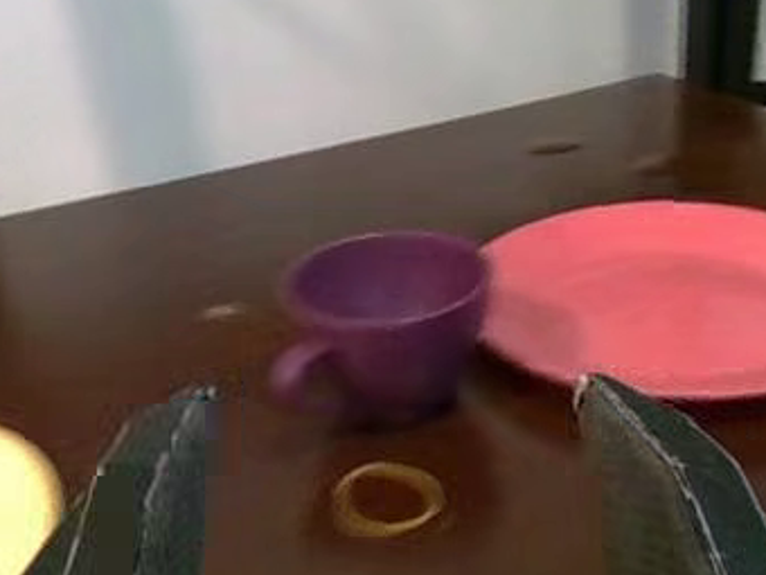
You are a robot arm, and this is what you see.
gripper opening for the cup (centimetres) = 7.4
